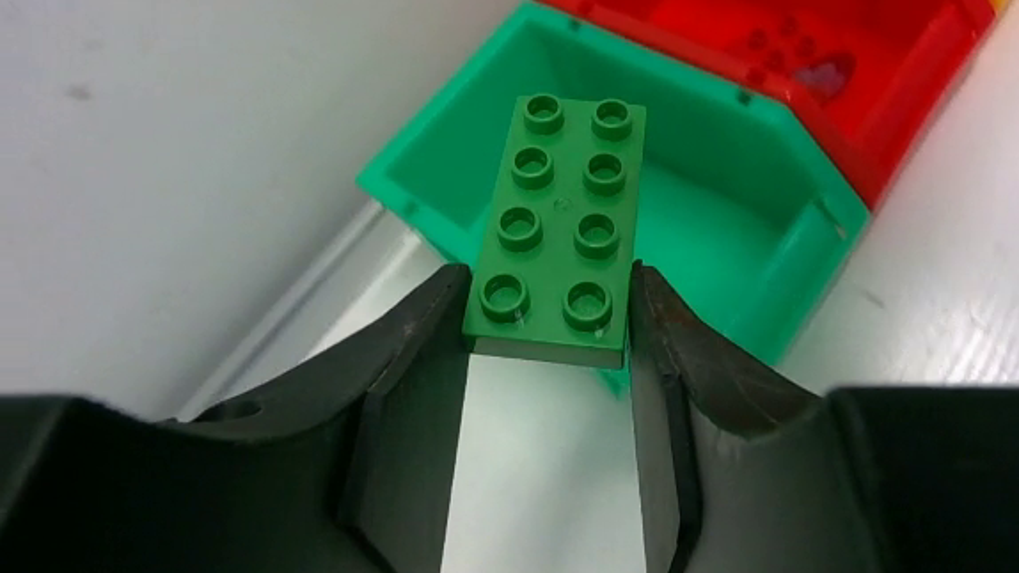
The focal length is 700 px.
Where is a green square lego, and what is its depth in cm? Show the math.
Pixel: (551, 291)
Edges: (489, 220), (632, 236)
Apparent size = sqrt((632 - 489)^2 + (236 - 220)^2) = 144 px
Physical size: about 2.9 cm
Depth = focal length * physical size / apparent size = 700 * 2.9 / 144 = 14.1 cm
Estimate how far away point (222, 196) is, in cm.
35.8
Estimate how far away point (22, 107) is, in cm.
27.6
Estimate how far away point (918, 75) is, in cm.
30.0
